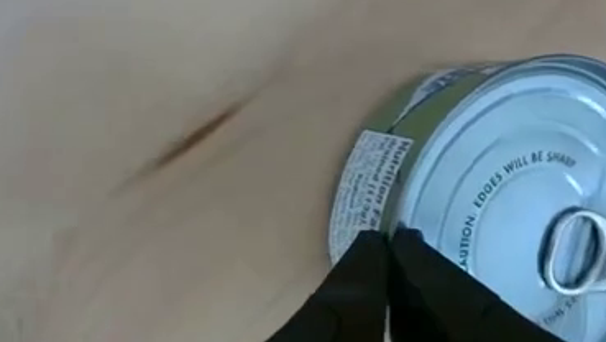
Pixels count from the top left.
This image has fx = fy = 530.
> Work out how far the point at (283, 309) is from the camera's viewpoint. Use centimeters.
Roughly 13.5 centimeters
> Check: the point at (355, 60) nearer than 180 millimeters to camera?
Yes
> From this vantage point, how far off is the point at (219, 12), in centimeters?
Roughly 11.7 centimeters
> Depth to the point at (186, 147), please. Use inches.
Roughly 4.7 inches
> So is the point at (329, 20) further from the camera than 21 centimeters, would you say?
No
